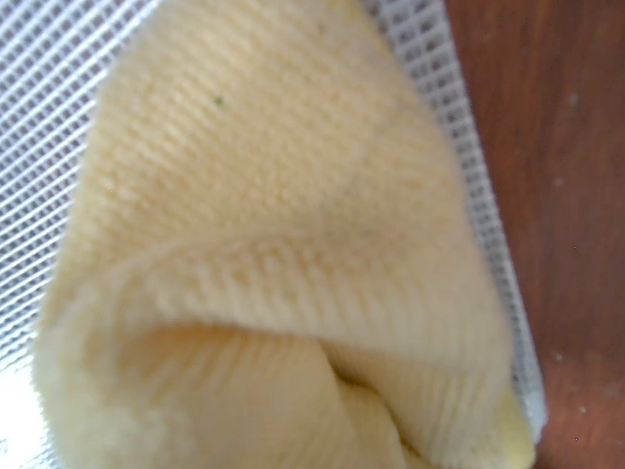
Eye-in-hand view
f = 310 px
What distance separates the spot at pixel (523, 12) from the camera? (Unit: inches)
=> It's 1.8 inches away.
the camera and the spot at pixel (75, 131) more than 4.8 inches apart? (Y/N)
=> N
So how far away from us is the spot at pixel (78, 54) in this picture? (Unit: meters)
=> Somewhere near 0.064 meters.
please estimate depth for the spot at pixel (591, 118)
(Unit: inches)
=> The camera is 2.0 inches from the spot at pixel (591, 118).
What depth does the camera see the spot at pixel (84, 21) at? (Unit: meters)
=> Close to 0.060 meters.
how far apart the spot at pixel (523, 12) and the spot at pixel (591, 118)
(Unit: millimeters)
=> Estimated: 19 millimeters.
